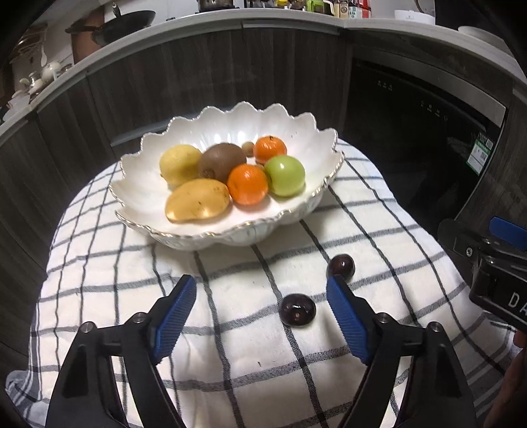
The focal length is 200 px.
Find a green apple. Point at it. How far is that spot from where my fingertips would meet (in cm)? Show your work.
Where the fingertips would meet: at (260, 276), depth ≈ 13.1 cm
Green apple: at (286, 175), depth ≈ 21.4 cm
Ahead = object depth − fingertip depth = 21.4 − 13.1 = 8.3 cm
Right of the fingertips ≈ 2.7 cm
Down from the fingertips ≈ -8.7 cm
Distance = √(ahead² + right² + down²) = √(8.3² + 2.7² + (-8.7)²) = 12.3 cm
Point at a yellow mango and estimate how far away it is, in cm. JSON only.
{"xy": [198, 201], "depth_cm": 20.0}
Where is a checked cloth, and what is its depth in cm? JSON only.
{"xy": [231, 346], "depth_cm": 14.3}
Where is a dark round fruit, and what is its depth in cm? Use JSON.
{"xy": [297, 309], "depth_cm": 14.2}
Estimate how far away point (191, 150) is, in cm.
24.1
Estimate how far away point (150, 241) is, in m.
0.217
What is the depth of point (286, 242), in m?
0.210
